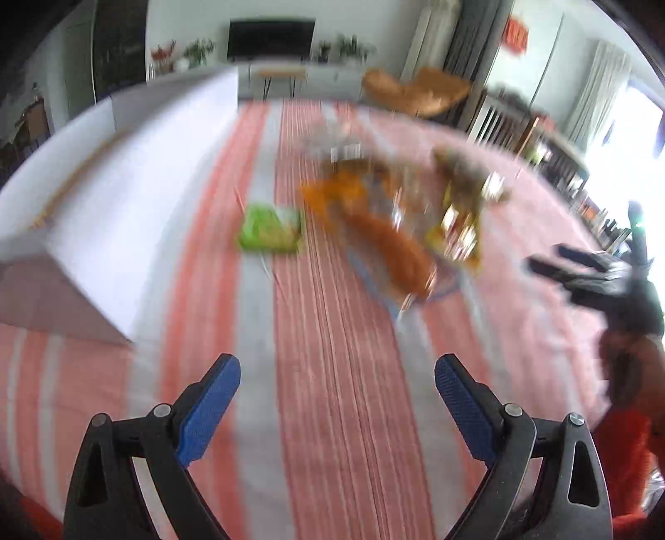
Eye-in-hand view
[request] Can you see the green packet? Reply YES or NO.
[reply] YES
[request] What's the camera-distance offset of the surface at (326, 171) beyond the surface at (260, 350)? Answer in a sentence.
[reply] From the viewpoint, the surface at (326, 171) is farther than the surface at (260, 350) by approximately 13.2 centimeters.
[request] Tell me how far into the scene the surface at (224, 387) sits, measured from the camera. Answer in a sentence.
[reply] In camera coordinates, the surface at (224, 387) has a depth of 8.7 centimeters.
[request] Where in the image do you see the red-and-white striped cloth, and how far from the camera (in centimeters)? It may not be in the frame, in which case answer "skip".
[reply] (333, 395), 14.7 centimeters
